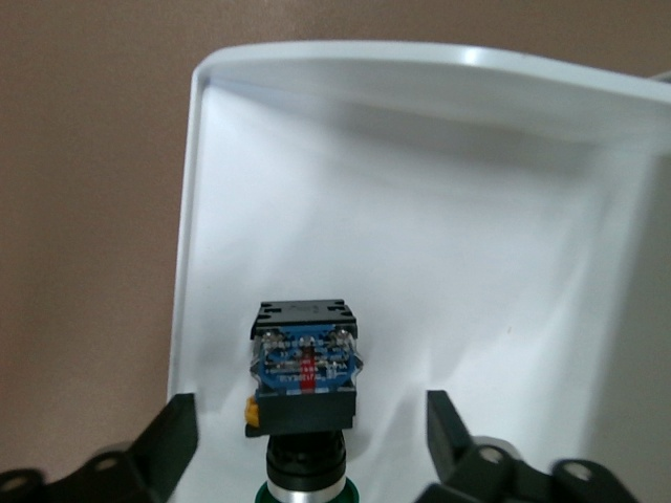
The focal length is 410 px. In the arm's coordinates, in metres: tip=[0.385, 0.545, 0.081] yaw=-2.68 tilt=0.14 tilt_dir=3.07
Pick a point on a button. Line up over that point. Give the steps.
Button: pixel (305, 403)
Going straight down, the gripper lands at: (311, 400)
Gap right in the image ≈ -0.004 m
Gap up in the image ≈ 0.017 m
Image right, in the arm's axes = (cos(yaw), sin(yaw)) = (cos(-2.68), sin(-2.68)) = (-0.895, -0.445)
Image up, in the arm's axes = (-sin(yaw), cos(yaw)) = (0.445, -0.895)
Move = gap right × image right + gap up × image up = -0.004 × (-0.895, -0.445) + 0.017 × (0.445, -0.895) = (0.011, -0.013) m
New position = tip + move = (0.385, 0.545) + (0.011, -0.013) = (0.396, 0.532) m
Distance to move = √(0.011² + (-0.013)²) = 0.017 m
Lined up to begin with (within 0.02 m)? 0.017 < 0.02, so yes
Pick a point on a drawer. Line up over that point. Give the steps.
Drawer: pixel (419, 210)
Going straight down, the gripper lands at: (311, 400)
Gap right in the image ≈ 0.045 m
Gap up in the image ≈ 0.076 m
Image right, in the arm's axes = (cos(yaw), sin(yaw)) = (cos(-2.68), sin(-2.68)) = (-0.895, -0.445)
Image up, in the arm's axes = (-sin(yaw), cos(yaw)) = (0.445, -0.895)
Move = gap right × image right + gap up × image up = 0.045 × (-0.895, -0.445) + 0.076 × (0.445, -0.895) = (-0.006, -0.088) m
New position = tip + move = (0.385, 0.545) + (-0.006, -0.088) = (0.379, 0.457) m
Distance to move = √((-0.006)² + (-0.088)²) = 0.088 m
Lined up to begin with (within 0.02 m)? 0.088 ≥ 0.02, so no
